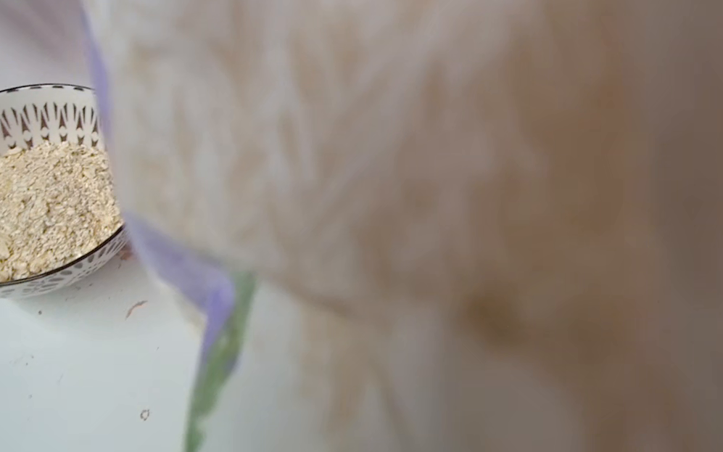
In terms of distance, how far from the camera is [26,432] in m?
0.238

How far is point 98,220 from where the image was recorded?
257 mm

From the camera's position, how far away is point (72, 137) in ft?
0.915

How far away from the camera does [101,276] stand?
0.276 meters

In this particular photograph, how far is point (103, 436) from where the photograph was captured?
0.244 metres

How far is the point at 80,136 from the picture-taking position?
27.9 centimetres

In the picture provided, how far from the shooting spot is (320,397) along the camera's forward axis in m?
0.108

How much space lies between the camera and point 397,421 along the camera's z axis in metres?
0.133

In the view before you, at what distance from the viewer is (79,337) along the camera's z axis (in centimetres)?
26.1
